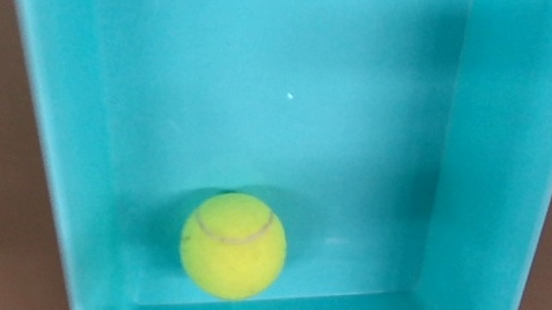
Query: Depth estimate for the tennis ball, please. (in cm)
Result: roughly 29.3 cm
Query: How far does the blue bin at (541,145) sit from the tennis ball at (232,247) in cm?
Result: roughly 16.7 cm
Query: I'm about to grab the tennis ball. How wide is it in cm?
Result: roughly 6.3 cm
